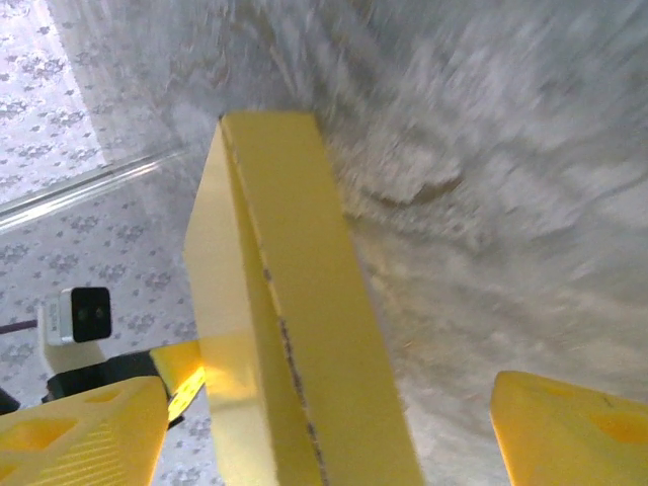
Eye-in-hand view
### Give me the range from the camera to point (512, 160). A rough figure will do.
Roughly 0.08 m.

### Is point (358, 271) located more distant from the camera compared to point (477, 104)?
Yep.

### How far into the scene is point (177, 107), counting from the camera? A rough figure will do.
Roughly 0.24 m.

